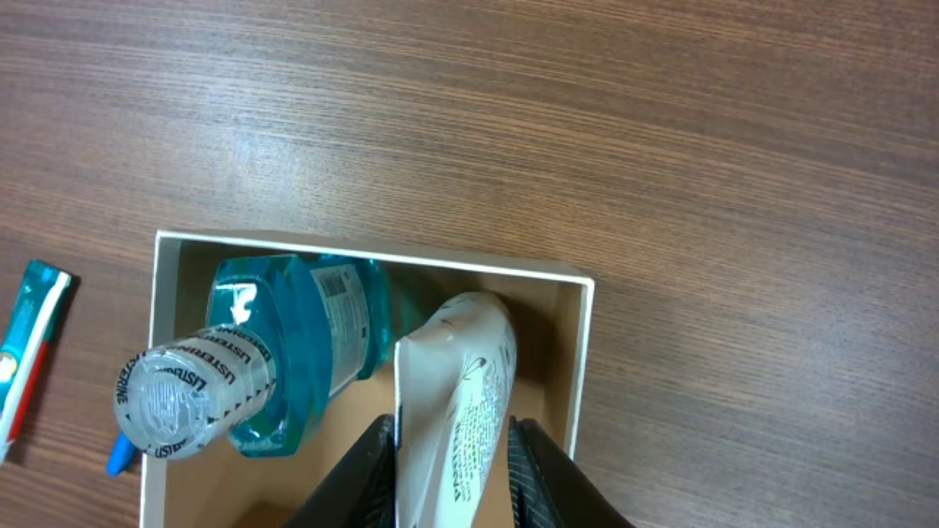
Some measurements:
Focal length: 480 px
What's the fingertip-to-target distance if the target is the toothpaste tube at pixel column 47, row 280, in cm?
34.6
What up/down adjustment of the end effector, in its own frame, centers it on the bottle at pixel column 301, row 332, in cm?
down: 2.1
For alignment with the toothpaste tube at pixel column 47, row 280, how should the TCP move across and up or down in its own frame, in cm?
left: 27.4 and down: 6.7
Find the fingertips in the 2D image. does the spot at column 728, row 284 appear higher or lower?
Higher.
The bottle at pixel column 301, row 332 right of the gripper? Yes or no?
No.
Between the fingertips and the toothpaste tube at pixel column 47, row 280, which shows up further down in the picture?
The fingertips.
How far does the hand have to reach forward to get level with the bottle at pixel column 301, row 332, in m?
0.070
